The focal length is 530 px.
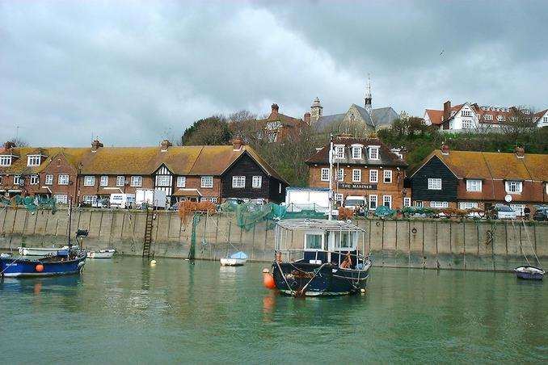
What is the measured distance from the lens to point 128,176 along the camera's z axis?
63125 millimetres

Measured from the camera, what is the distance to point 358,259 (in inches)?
1219

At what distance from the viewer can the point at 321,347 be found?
18078 mm

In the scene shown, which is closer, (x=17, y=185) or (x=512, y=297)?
(x=512, y=297)

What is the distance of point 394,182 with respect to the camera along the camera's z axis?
58.5 meters

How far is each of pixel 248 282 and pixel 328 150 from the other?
28.5 metres

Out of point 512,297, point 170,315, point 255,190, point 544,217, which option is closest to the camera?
point 170,315

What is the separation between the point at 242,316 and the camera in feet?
75.1

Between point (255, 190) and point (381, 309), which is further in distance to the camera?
point (255, 190)

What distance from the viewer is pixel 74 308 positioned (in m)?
23.7

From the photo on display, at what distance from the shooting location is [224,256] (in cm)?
4862

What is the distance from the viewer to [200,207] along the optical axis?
49938 millimetres

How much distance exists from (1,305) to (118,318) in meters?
6.13

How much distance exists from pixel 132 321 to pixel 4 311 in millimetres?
5868

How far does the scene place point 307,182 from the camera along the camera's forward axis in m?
76.2

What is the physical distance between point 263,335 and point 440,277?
2462 cm

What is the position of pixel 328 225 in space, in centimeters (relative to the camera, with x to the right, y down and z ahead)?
(300, 238, 2900)

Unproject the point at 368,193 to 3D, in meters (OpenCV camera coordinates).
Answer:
(10.50, 1.21, 58.28)

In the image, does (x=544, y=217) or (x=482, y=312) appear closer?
(x=482, y=312)

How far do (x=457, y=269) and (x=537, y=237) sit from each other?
7.47 meters

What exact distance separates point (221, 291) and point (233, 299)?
2.45m

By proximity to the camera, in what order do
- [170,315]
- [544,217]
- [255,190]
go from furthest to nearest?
1. [255,190]
2. [544,217]
3. [170,315]

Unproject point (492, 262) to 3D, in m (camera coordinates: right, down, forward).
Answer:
(18.91, 6.96, 45.59)
